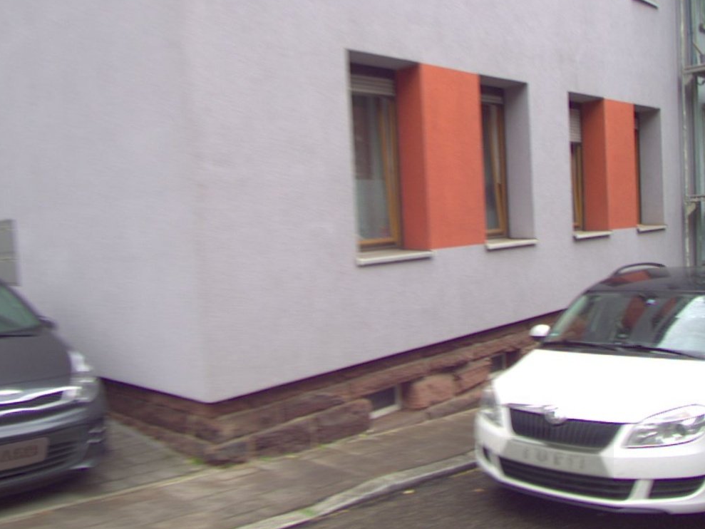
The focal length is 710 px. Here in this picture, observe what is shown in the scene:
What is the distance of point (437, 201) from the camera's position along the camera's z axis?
7.11m

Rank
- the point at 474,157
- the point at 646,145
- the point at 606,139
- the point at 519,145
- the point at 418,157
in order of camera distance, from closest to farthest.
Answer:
1. the point at 418,157
2. the point at 474,157
3. the point at 519,145
4. the point at 606,139
5. the point at 646,145

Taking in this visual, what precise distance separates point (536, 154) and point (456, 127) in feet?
5.26

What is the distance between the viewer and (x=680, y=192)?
1193 cm

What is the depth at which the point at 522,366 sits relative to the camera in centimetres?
499

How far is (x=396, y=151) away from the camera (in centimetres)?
720

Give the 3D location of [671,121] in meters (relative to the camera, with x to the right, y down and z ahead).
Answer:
(5.08, -2.19, 11.45)

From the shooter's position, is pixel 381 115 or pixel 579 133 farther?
pixel 579 133

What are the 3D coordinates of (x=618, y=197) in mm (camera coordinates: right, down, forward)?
(3733, -905, 10044)

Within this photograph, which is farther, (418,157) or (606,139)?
(606,139)

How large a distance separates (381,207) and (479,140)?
2.10 m

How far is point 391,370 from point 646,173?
6.83 meters

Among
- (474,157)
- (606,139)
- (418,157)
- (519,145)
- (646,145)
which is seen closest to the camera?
(418,157)

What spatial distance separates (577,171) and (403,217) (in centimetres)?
406

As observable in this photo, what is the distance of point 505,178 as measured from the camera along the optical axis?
8646 mm

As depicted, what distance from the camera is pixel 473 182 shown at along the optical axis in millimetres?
7527

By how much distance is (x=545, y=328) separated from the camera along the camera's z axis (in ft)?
19.1

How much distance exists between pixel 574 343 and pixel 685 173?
8.05 meters

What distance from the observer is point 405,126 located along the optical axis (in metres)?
7.15

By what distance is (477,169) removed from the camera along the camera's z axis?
7567 mm

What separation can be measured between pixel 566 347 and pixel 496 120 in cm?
430

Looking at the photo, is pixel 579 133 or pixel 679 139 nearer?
pixel 579 133

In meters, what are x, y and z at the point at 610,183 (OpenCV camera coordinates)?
(3.56, -1.07, 9.88)
